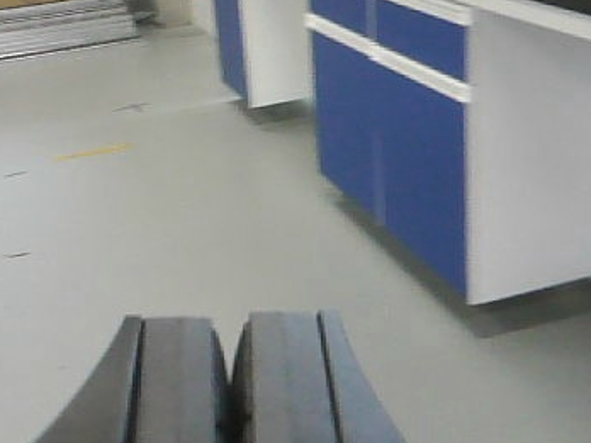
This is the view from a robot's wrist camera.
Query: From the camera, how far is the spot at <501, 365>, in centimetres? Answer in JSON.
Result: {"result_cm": 167}
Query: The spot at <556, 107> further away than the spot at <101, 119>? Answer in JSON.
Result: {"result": false}
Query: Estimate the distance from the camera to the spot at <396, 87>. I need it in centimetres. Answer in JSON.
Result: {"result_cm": 181}
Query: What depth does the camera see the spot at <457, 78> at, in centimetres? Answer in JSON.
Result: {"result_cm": 156}
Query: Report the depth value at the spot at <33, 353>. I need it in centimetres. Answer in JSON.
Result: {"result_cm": 178}
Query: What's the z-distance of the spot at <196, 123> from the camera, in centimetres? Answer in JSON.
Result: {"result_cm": 308}
